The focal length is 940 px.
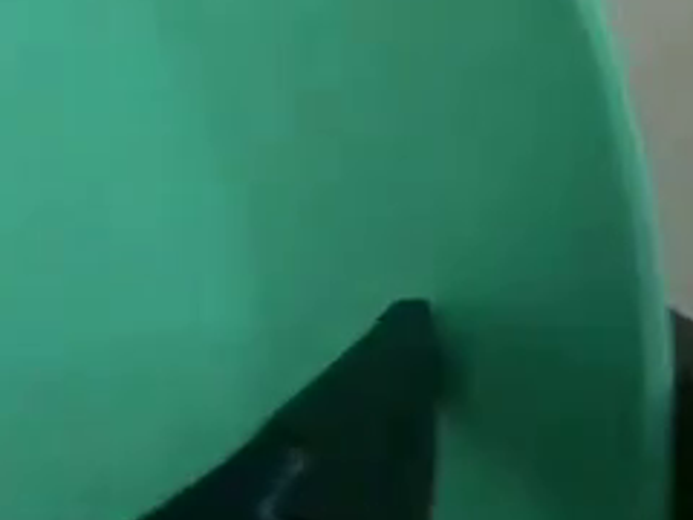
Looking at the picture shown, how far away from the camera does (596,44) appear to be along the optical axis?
82 millimetres

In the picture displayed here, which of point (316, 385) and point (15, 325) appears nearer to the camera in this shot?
point (316, 385)

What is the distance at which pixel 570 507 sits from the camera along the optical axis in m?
0.089

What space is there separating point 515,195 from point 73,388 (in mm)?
63

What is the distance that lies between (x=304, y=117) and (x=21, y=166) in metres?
0.039

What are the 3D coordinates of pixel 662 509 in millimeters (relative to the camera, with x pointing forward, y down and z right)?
(81, 22, 28)

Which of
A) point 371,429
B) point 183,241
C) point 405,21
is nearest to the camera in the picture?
point 371,429

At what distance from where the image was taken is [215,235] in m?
0.120

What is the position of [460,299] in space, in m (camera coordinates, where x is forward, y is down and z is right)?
(0.099, 0.004, 0.012)

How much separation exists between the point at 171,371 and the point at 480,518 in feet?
0.143

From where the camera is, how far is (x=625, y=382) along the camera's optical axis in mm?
83

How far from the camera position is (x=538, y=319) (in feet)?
0.298

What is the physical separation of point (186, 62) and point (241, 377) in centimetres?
4.0

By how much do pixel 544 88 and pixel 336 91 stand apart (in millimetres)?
30

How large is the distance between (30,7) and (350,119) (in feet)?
0.161

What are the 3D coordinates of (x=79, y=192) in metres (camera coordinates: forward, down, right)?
(0.125, -0.009, -0.033)

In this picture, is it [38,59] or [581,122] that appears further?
[38,59]

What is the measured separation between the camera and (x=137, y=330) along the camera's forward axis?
0.122m

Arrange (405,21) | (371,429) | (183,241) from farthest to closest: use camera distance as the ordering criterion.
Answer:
(183,241), (405,21), (371,429)

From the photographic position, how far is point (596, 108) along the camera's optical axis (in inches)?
3.26

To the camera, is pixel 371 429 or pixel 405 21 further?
pixel 405 21

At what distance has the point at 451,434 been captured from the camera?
10.0 centimetres

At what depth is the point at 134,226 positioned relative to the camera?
0.123 metres
